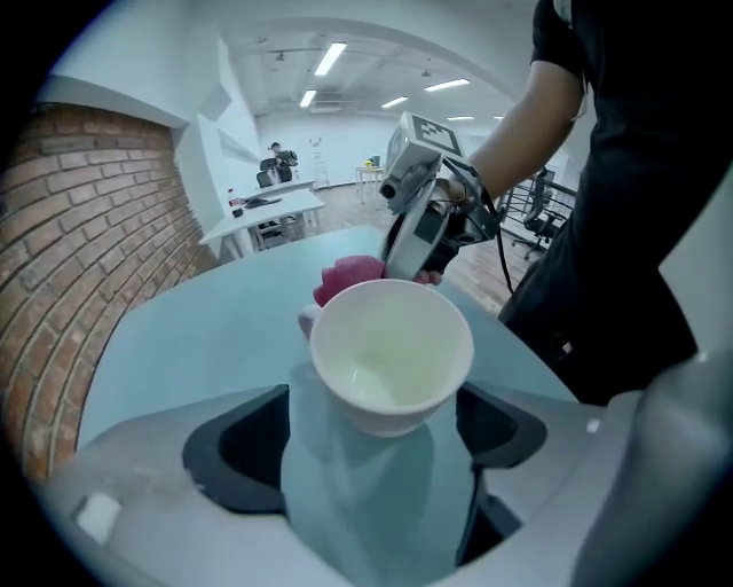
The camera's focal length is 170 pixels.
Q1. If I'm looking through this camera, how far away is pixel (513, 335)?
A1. about 185 mm

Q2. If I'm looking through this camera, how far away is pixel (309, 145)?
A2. about 3407 mm

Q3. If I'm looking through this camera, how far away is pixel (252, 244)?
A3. about 809 mm

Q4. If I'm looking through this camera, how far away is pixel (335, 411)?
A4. about 137 mm

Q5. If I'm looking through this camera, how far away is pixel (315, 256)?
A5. about 334 mm

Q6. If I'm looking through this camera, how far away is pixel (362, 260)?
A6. about 143 mm

